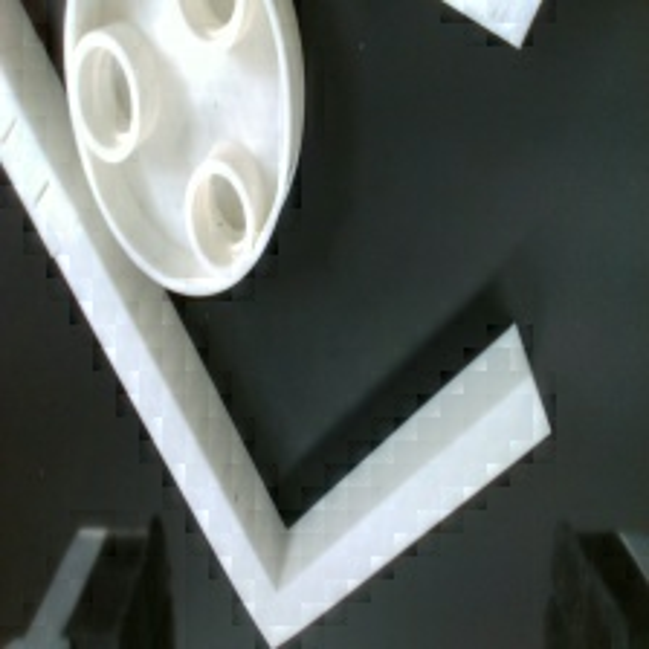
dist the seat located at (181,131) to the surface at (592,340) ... 212 millimeters
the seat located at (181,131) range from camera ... 221 millimeters
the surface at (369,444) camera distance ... 262 millimeters
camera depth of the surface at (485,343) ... 238 millimeters
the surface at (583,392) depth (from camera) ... 238 millimeters
